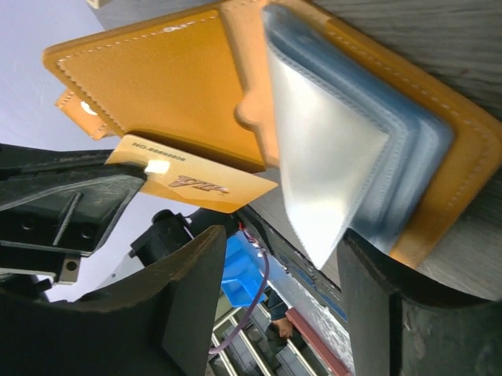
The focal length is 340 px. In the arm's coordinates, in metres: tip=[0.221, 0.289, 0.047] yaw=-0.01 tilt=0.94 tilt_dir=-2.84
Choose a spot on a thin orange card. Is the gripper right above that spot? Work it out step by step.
Thin orange card: at (189, 179)
Going straight down, the gripper lands at: (296, 220)
Gap right in the picture ≈ -0.057 m
Gap up in the picture ≈ -0.016 m (measured parallel to the ground, though from here the point appears above the landing spot)
Picture right, in the arm's axes = (cos(yaw), sin(yaw)) = (cos(-0.01), sin(-0.01)) = (1.000, -0.010)
Picture up, in the arm's axes = (-sin(yaw), cos(yaw)) = (0.010, 1.000)
Move = gap right × picture right + gap up × picture up = -0.057 × (1.000, -0.010) + (-0.016) × (0.010, 1.000) = (-0.057, -0.015) m
New position = tip + move = (0.221, 0.289) + (-0.057, -0.015) = (0.164, 0.274) m
Distance to move = √((-0.057)² + (-0.015)²) = 0.059 m
Lined up (within 0.02 m)? 0.059 ≥ 0.02, so no
